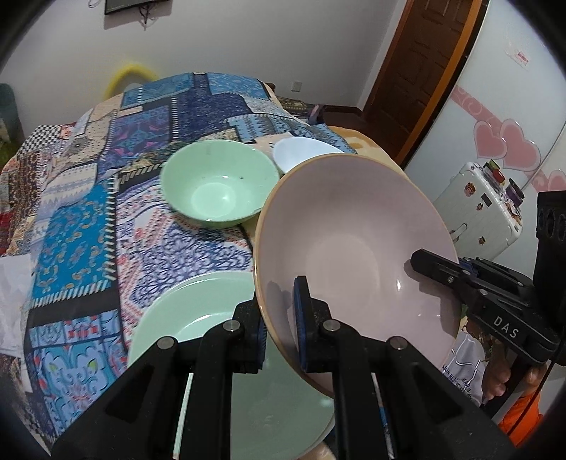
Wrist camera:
Input: In this picture, how far from the camera is the spot at x=159, y=330? (in centimeters)
Output: Approx. 15.8 centimeters
Input: In this picture, how far from the camera is the round mint-green bowl at pixel x=221, y=188? (in centimeters)
Output: Approx. 29.4 centimeters
Input: In this picture, how far from the camera is the flat mint-green plate at pixel x=198, y=315? (in centimeters)
Output: Approx. 18.0 centimeters
Input: In this picture, how far from the camera is the spot at x=382, y=77? (in centimeters)
Output: Approx. 158.6 centimeters
Input: In this picture, how far from the camera is the spot at x=440, y=138? (in centimeters)
Output: Approx. 92.4 centimeters
Input: In this picture, how far from the camera is the spot at x=219, y=65? (in centimeters)
Output: Approx. 112.7 centimeters
